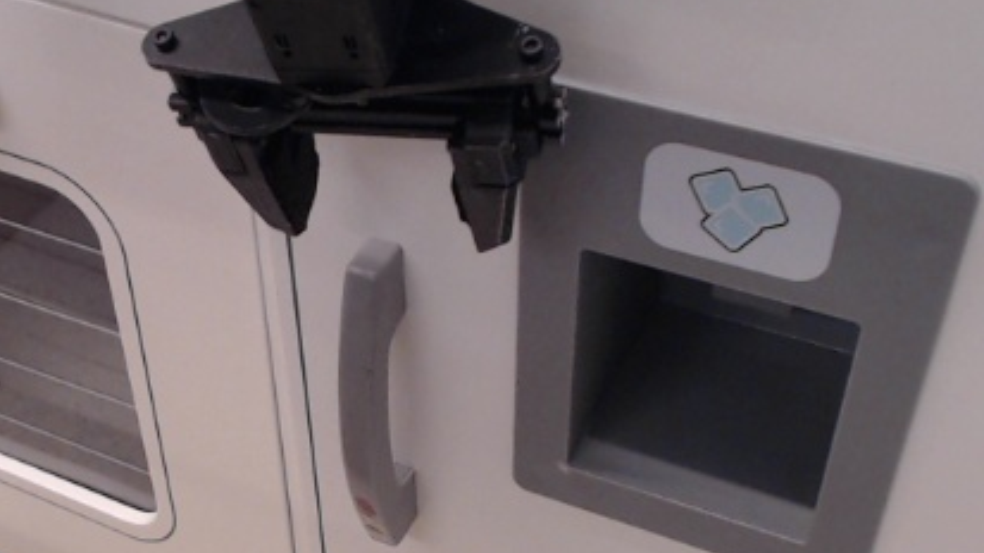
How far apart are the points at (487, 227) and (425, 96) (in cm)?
3.9
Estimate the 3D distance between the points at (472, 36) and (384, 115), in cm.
3.1
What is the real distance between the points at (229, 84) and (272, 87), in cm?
2.0
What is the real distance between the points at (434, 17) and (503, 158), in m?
0.037
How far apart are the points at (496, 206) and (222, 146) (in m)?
0.071
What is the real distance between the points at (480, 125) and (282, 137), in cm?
6.6
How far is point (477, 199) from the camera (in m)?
0.365
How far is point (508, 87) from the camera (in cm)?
33.3
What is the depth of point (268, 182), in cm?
38.1
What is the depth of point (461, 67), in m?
0.335
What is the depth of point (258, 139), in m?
0.368
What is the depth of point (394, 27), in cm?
33.5
